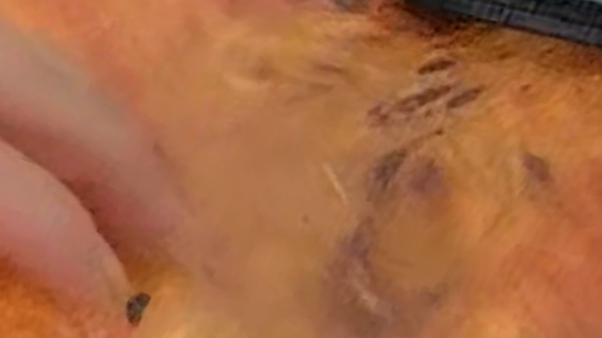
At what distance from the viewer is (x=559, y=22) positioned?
280mm

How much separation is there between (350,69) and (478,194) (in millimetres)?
46

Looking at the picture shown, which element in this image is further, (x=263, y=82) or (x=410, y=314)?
(x=263, y=82)

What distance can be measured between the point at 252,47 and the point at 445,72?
4.9 centimetres

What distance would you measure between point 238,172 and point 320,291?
0.117 ft

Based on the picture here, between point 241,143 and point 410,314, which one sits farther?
point 241,143

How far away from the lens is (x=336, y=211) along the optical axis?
0.819ft

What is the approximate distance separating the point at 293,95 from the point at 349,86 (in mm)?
15

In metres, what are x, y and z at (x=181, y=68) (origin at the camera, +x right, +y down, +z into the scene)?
(-0.030, -0.025, 0.271)

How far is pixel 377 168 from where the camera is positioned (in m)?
0.26

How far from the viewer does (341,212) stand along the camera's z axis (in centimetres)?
24.9

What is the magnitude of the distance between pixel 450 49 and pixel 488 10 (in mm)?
14

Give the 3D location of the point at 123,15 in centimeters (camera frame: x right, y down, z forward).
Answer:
(-4.6, -4.0, 28.0)

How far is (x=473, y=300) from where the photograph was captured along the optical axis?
23.9 cm

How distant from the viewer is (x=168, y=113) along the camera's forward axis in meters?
0.26

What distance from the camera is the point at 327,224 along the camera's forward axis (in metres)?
0.25

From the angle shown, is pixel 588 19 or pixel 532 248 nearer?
pixel 532 248

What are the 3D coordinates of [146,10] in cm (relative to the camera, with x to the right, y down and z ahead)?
(-4.0, -4.1, 28.1)

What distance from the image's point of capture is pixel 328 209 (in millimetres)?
250

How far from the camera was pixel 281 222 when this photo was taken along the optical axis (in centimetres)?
24.7
